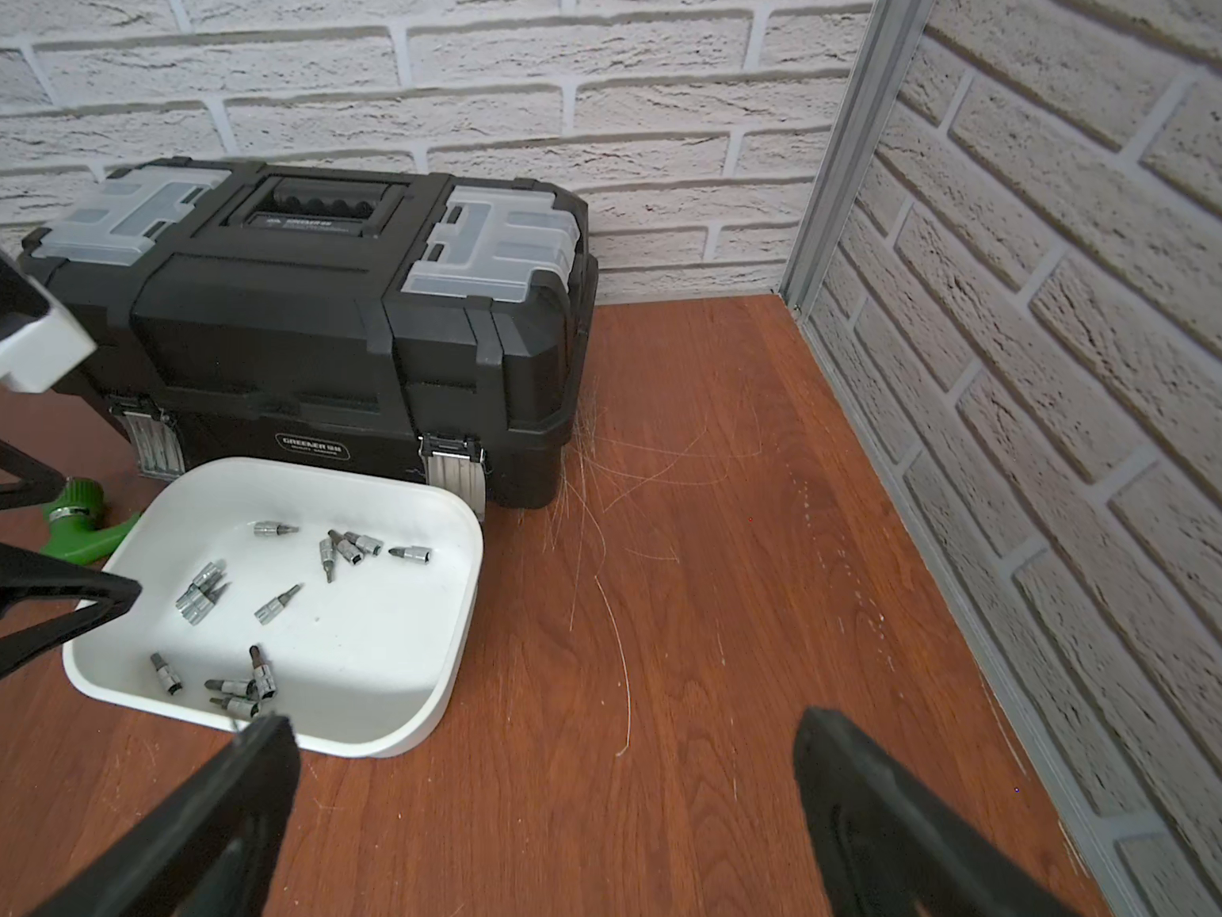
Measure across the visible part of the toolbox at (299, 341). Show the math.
Real span: about 22.0 cm
Opposite edges: (285, 460), (320, 169)
Apparent span = sqrt((320 - 285)^2 + (460 - 169)^2) = 293 px
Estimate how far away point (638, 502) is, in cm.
45.0
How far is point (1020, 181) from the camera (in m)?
0.359
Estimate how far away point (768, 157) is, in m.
0.538
